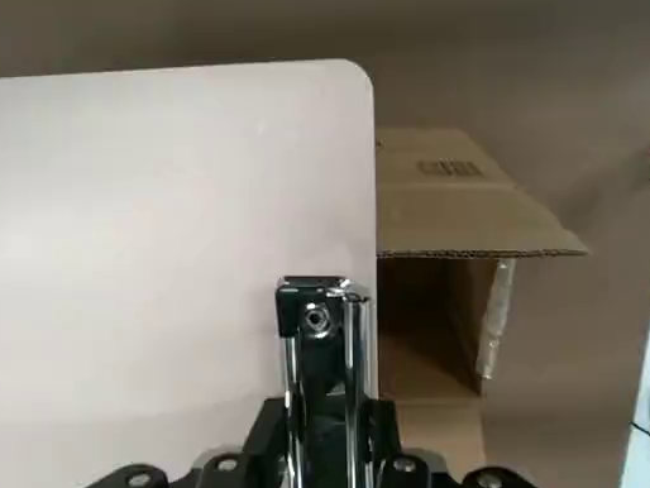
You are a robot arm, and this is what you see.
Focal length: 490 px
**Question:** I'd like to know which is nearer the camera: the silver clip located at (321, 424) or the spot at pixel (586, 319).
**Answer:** the silver clip located at (321, 424)

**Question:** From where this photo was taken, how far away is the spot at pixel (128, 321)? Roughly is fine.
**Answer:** roughly 148 millimeters

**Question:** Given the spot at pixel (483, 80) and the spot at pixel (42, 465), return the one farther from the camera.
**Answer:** the spot at pixel (483, 80)

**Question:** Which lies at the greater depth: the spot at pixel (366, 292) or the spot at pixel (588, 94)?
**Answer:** the spot at pixel (588, 94)

